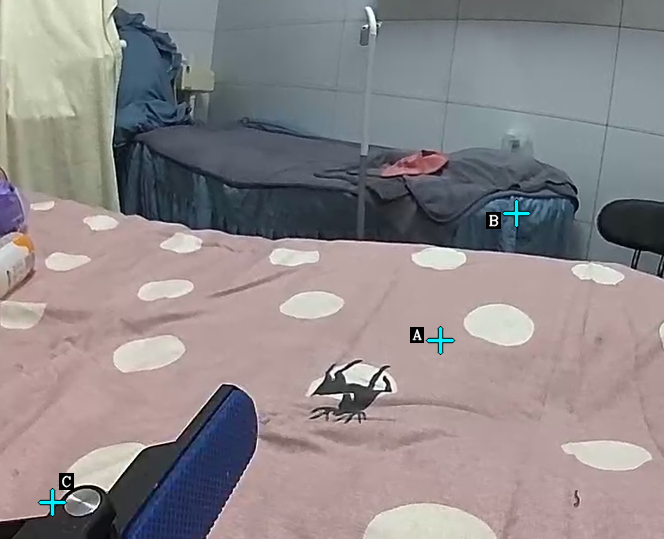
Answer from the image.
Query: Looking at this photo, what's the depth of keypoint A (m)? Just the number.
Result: 0.491
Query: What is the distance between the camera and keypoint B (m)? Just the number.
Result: 1.139
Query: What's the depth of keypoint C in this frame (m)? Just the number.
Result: 0.285
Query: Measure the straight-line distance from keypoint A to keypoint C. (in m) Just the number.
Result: 0.355
